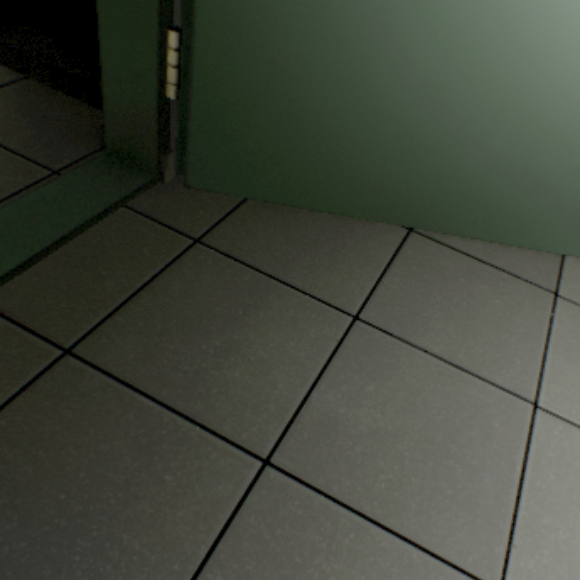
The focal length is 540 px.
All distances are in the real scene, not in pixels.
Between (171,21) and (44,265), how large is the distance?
709 mm

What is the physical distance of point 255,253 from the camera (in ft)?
5.10

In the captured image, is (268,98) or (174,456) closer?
(174,456)

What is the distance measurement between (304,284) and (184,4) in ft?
2.52

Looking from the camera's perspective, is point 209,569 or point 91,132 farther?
point 91,132

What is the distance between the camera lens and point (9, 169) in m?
1.63

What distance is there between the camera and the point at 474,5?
51.3 inches

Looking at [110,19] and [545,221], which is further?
[545,221]

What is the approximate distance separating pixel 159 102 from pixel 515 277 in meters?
1.20

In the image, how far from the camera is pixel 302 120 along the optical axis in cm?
151

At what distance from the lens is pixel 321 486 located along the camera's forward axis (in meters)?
1.06

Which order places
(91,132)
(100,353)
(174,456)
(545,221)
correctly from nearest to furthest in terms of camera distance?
1. (174,456)
2. (100,353)
3. (545,221)
4. (91,132)

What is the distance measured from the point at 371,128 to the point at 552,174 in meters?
0.56

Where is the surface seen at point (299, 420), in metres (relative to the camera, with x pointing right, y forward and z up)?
(0.02, 1.17, -0.29)

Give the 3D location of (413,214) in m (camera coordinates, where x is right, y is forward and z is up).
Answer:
(0.39, 1.71, 0.23)

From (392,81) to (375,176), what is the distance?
280mm

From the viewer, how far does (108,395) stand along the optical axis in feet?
3.71

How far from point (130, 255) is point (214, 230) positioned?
0.26 metres

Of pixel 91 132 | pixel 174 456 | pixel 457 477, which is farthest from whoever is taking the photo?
pixel 91 132

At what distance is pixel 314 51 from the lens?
139cm

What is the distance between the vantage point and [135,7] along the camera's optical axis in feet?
4.64

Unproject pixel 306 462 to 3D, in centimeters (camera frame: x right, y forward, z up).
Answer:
(3, 109, -36)

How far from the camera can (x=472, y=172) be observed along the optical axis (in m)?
1.60
